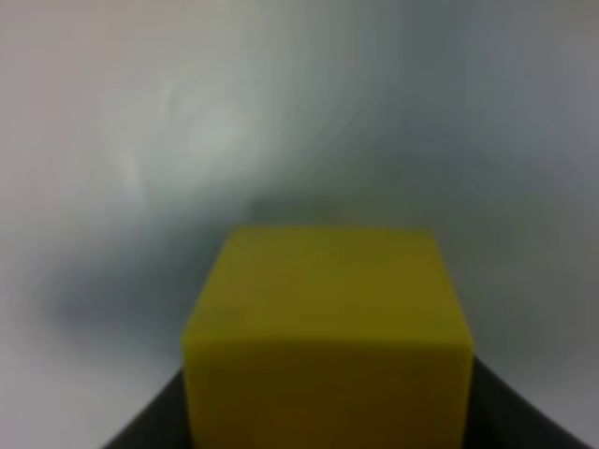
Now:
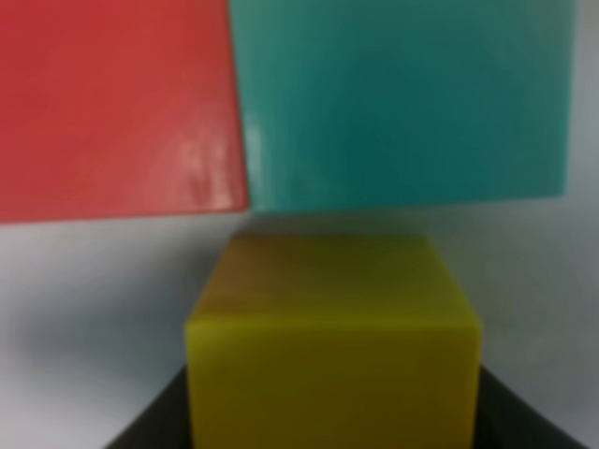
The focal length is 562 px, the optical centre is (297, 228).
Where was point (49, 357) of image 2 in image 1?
out of view
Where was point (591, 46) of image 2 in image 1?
out of view
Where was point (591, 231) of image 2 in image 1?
out of view
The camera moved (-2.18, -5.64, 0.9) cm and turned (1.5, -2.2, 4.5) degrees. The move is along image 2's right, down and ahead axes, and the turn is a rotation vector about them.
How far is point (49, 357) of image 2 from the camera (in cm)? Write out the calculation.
Match in image 1: out of view, so can't triangulate
Estimated depth ~ 12.0 cm
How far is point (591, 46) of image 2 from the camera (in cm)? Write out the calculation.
Match in image 1: out of view, so can't triangulate
Estimated depth ~ 9.8 cm
